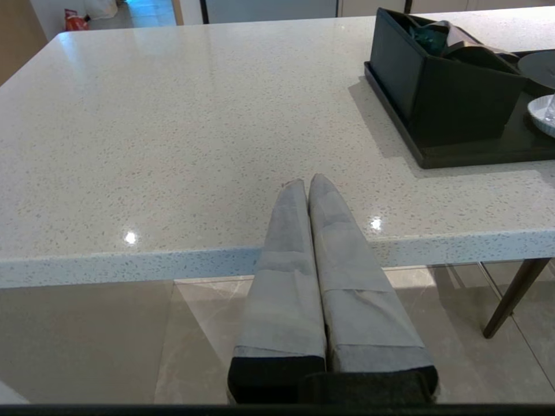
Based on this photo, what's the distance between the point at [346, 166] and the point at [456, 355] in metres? 0.98 m
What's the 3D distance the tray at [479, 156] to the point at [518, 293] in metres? 0.82 m
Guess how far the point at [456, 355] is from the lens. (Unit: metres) 1.10 m
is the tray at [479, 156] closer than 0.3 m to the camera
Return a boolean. false
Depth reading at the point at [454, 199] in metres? 0.35 m
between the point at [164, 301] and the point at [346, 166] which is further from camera the point at [164, 301]
